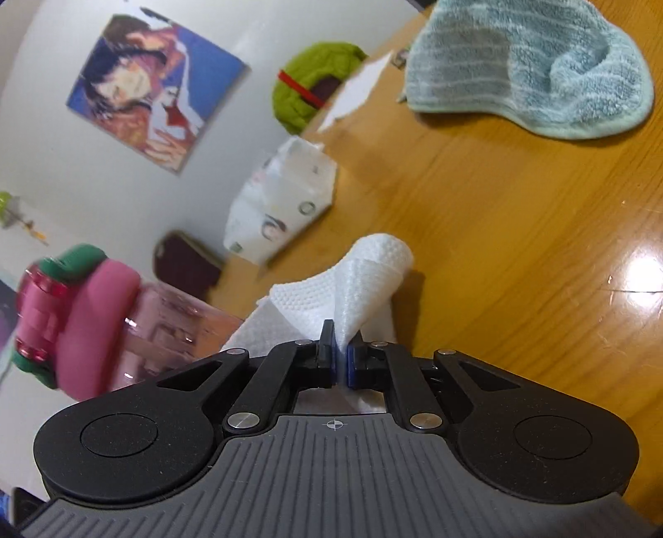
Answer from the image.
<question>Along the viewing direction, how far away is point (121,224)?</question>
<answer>~60.9 inches.</answer>
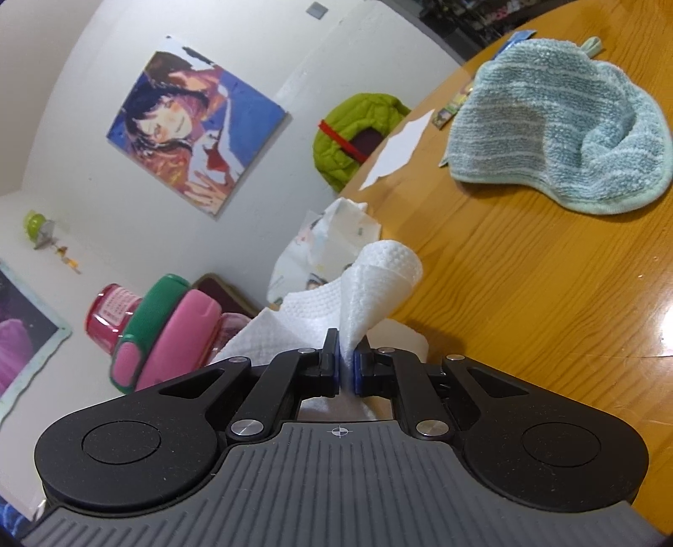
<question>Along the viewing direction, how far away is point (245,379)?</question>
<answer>~3.2 inches.</answer>
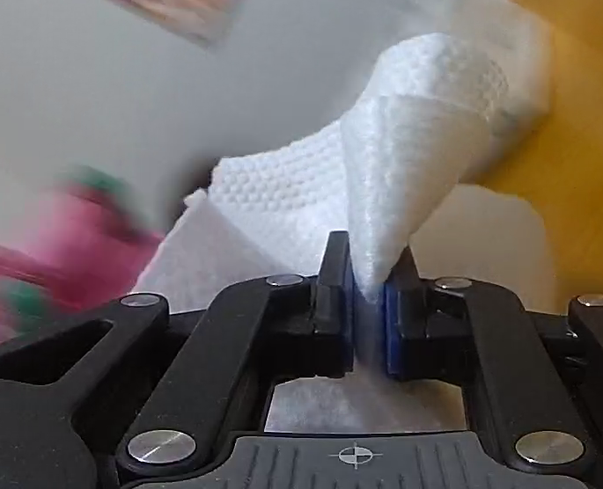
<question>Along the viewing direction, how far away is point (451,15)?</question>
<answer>~13.9 inches.</answer>
